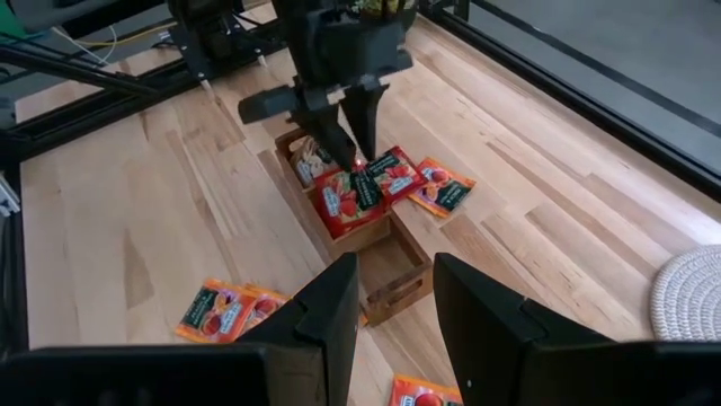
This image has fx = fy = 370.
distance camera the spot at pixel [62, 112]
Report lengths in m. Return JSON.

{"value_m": 0.602}

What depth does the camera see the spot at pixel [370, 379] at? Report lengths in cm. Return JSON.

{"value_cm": 34.3}

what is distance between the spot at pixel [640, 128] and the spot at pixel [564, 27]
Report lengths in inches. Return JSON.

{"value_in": 79.1}

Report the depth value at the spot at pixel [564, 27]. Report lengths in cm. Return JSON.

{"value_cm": 207.8}

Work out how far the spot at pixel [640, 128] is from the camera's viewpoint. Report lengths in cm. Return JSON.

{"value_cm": 46.7}

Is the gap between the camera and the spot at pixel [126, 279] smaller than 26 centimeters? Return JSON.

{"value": false}

